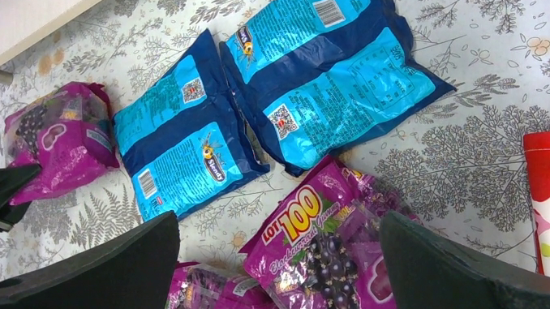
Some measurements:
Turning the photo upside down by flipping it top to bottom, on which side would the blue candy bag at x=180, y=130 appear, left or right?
left
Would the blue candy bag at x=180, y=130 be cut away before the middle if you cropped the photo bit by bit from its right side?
no
